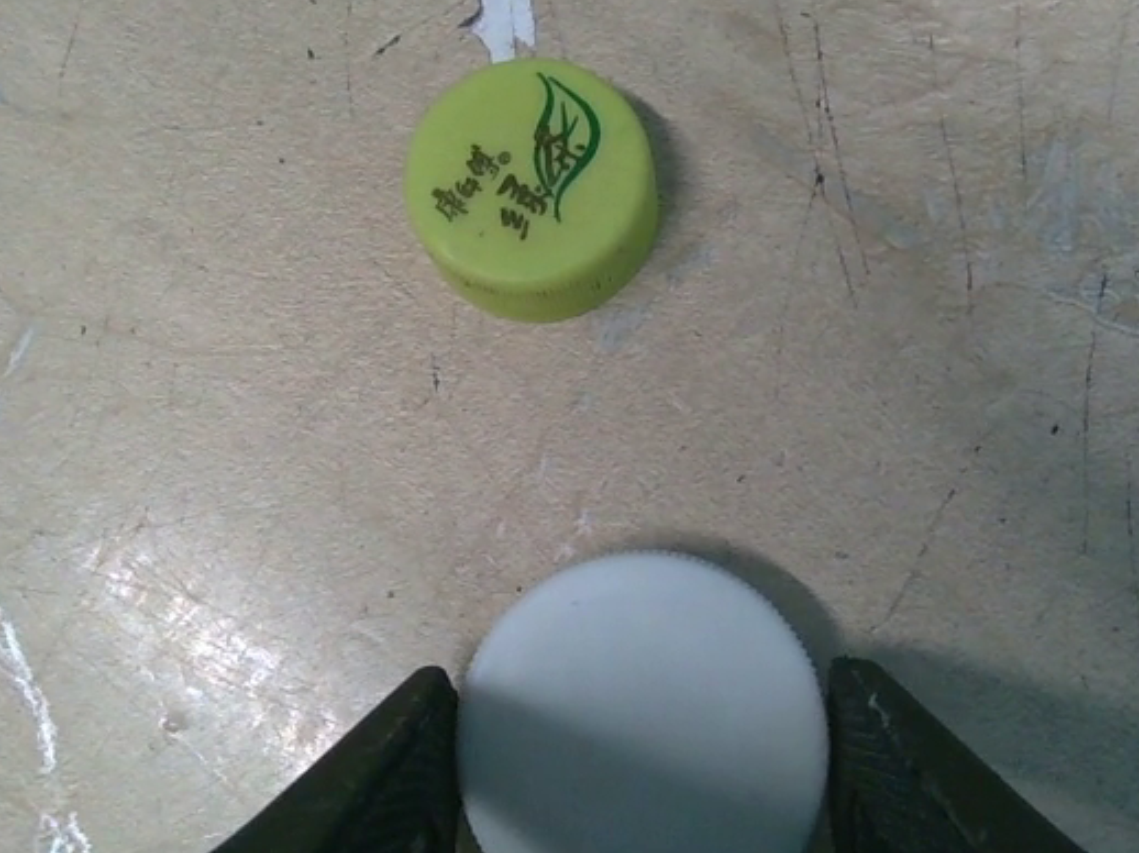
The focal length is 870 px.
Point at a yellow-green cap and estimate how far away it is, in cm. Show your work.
Location: (533, 187)
Edge pixels: (462, 79), (607, 297)
Apparent size = √((607 - 462)² + (297 - 79)²) = 262 px
Real size ≈ 3.1 cm
Distance from the camera = focal length × real size / apparent size = 870 × 3.1 / 262 = 10.3 cm
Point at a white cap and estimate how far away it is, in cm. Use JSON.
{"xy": [643, 748], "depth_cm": 8.7}
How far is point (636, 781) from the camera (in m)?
0.09
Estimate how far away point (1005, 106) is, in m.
0.11
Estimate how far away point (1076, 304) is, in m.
0.10
